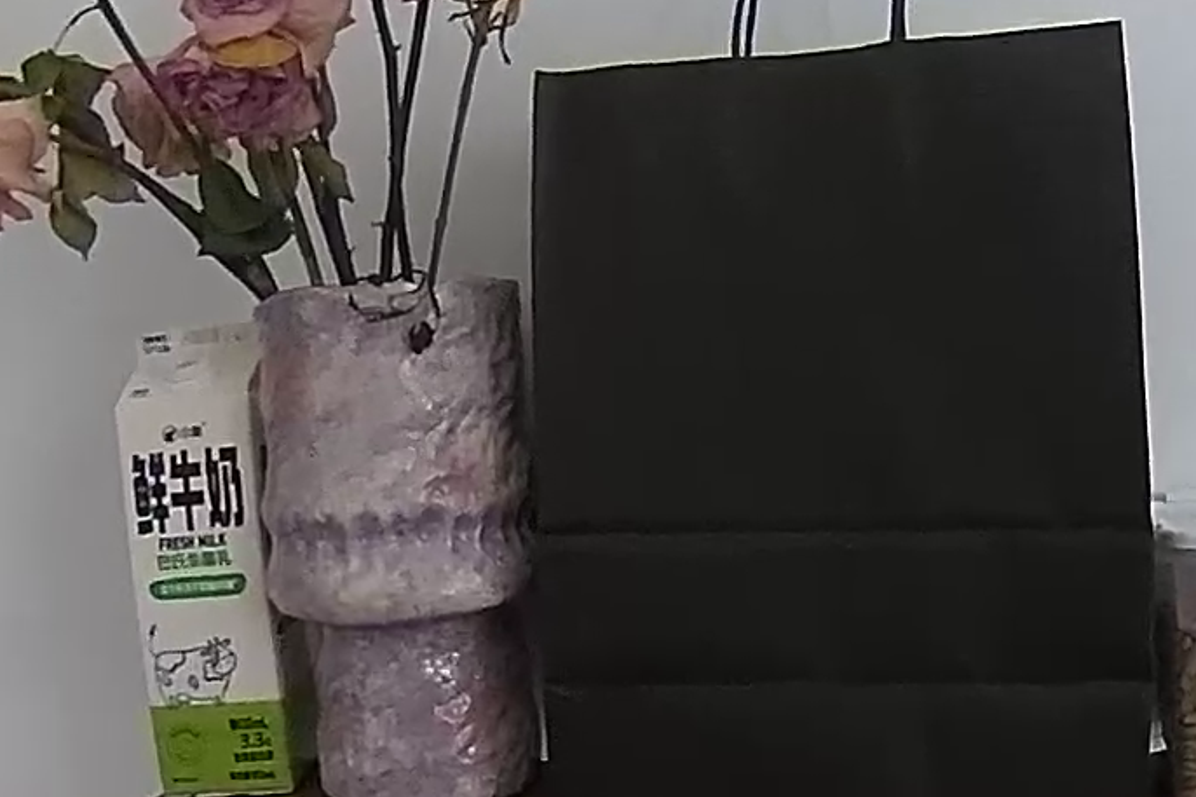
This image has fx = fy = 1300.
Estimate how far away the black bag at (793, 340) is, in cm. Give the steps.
Actual size ≈ 24.7 cm
Opposite edges: (536, 340), (1139, 340)
Size in the image = 1139 - 536 = 603 px
Depth = focal length × actual size / size in the image = 1300 × 24.7 / 603 = 53.3 cm
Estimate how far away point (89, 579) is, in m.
0.720
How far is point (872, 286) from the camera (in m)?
0.514
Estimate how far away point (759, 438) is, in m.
0.530
